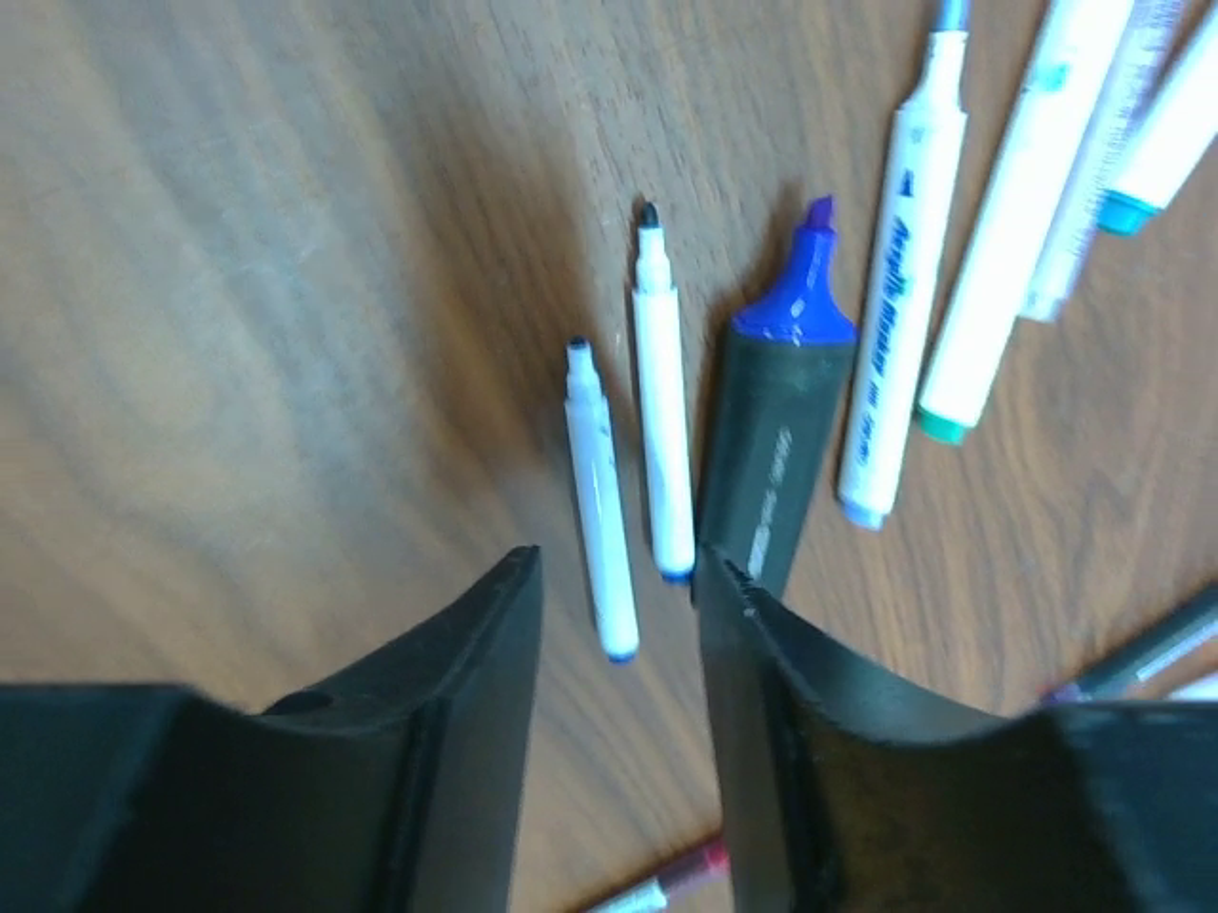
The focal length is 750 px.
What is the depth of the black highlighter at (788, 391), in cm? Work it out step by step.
True size ≈ 2.6 cm
Endpoints: (719, 371), (836, 406)
Size in the image = √((836 − 719)² + (406 − 371)²) = 122 px
Depth = focal length × true size / size in the image = 750 × 2.6 / 122 = 16.0 cm
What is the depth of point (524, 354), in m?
0.154
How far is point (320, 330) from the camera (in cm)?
14.4
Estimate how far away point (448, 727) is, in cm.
7.1
